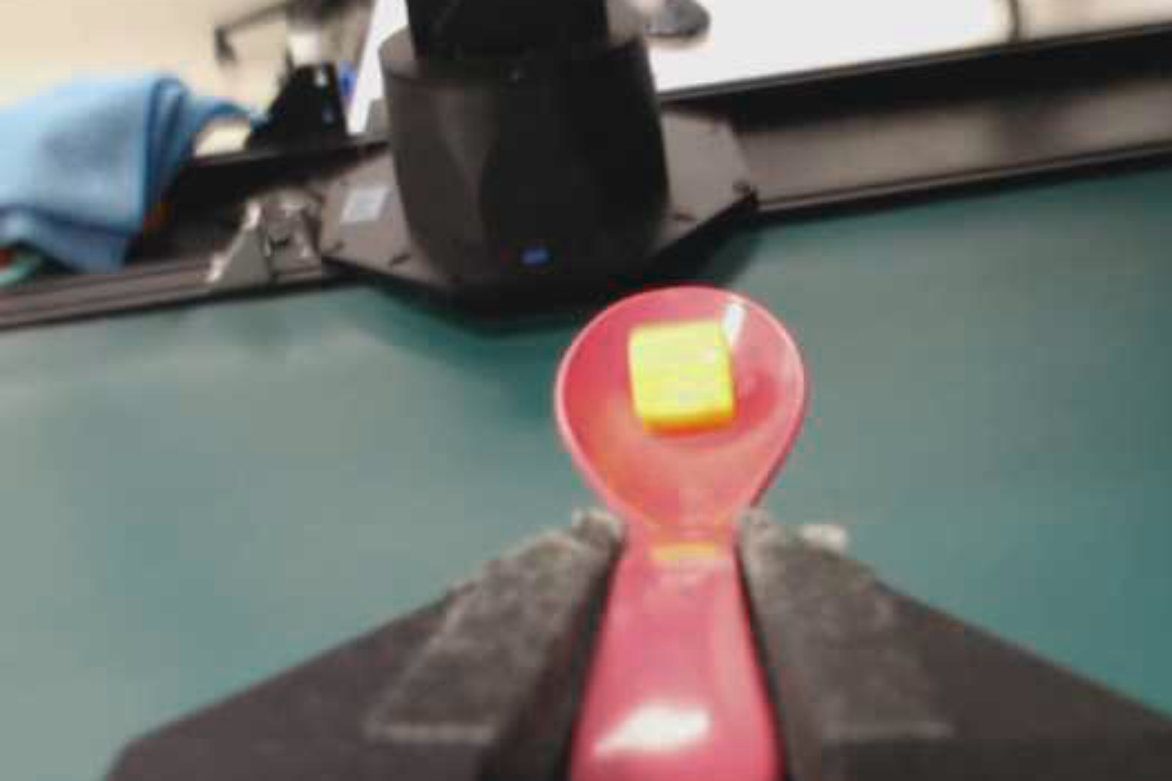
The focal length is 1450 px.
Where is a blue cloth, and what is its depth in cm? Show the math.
Location: (92, 152)
Opposite edges: (125, 76), (125, 251)
Size in the image = 251 - 76 = 175 px
True size ~ 8.8 cm
Distance from the camera = focal length * true size / size in the image = 1450 * 8.8 / 175 = 72.9 cm
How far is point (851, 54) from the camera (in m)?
0.945
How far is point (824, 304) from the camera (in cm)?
61.7
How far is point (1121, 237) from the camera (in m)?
0.649
